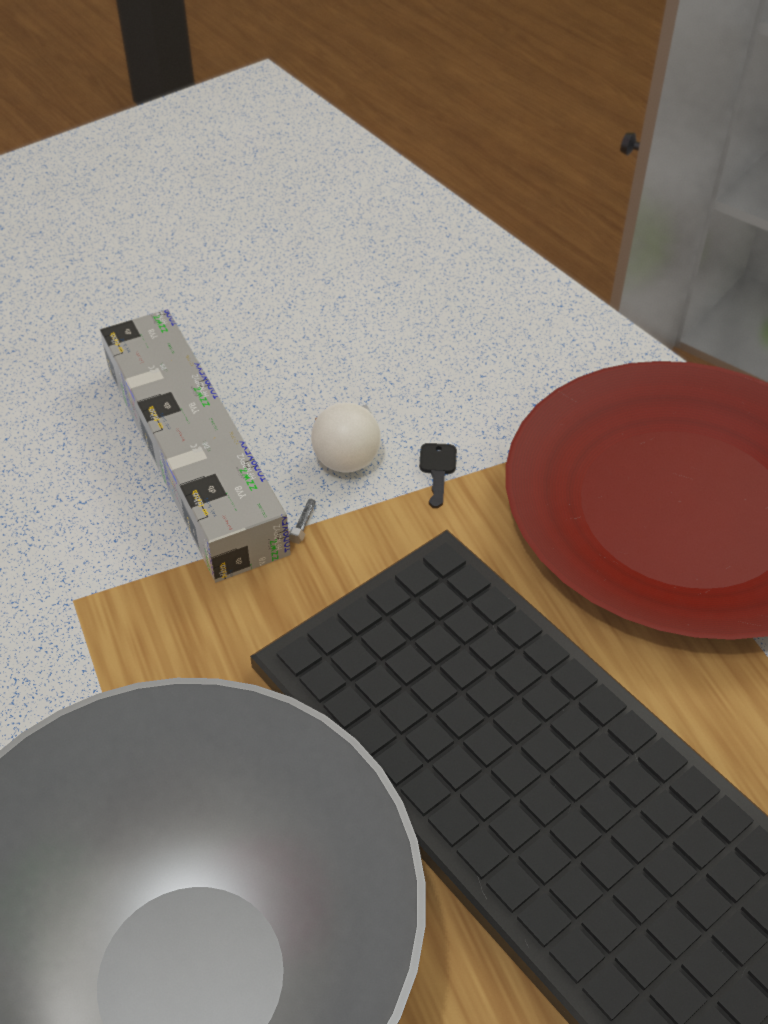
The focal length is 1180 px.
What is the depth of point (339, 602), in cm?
60.5
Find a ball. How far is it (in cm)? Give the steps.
Location: (345, 437)
Edge pixels: (321, 412), (370, 461)
Size in the image = √((370 − 321)² + (461 − 412)²) = 69 px
True size ≈ 3.9 cm
Distance from the camera = focal length × true size / size in the image = 1180 × 3.9 / 69 = 66.7 cm
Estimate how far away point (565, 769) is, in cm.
53.9
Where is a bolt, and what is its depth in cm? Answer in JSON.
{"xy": [302, 522], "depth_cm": 65.0}
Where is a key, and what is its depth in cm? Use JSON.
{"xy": [437, 467], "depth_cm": 68.2}
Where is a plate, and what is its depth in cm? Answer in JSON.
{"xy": [652, 494], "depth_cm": 66.8}
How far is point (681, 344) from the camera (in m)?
2.061
